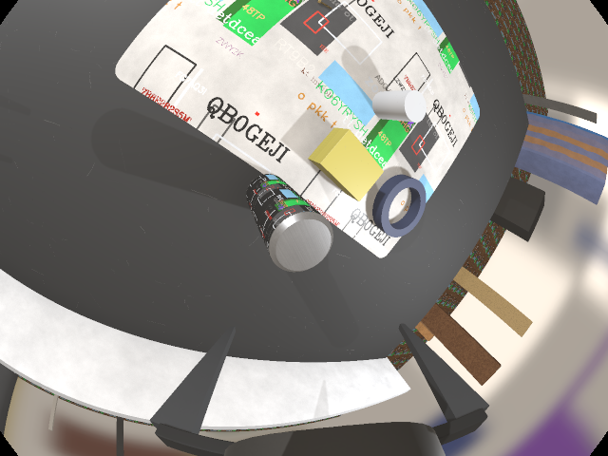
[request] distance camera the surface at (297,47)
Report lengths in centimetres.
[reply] ~21.2 centimetres
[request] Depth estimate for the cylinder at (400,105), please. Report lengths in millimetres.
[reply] ~230 millimetres
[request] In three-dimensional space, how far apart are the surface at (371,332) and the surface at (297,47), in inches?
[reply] ~24.7 inches
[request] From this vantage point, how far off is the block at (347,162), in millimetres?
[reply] ~262 millimetres
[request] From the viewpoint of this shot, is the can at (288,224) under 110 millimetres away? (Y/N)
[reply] N
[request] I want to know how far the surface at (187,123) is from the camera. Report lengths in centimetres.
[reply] ~21.1 centimetres
